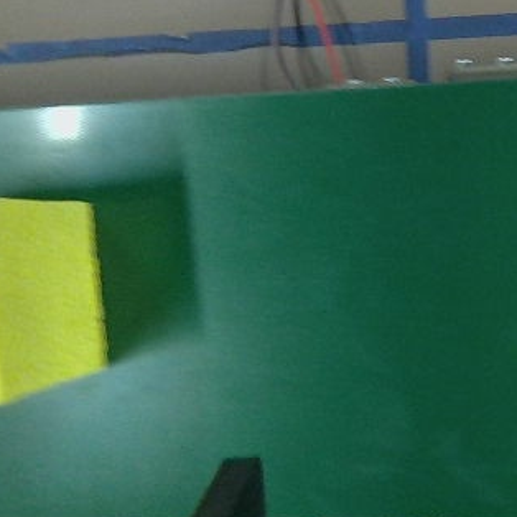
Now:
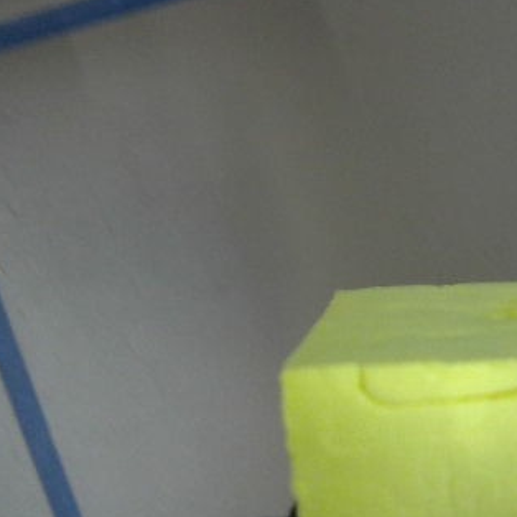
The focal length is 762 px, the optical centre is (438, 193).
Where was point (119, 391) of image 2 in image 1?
out of view
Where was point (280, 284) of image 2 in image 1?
out of view
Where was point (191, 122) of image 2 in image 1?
out of view
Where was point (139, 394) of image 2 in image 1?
out of view
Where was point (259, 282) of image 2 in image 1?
out of view
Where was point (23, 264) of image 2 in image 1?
out of view
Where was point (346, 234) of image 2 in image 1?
out of view
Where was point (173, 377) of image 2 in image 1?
out of view
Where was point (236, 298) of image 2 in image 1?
out of view
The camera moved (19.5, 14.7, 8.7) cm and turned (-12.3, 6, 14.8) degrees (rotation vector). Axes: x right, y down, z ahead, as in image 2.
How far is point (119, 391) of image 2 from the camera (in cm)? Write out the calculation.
In image 1: out of view, so can't triangulate
Depth by eye ≈ 29.3 cm
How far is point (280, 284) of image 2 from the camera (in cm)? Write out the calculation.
In image 1: out of view, so can't triangulate
Depth by eye ≈ 28.8 cm
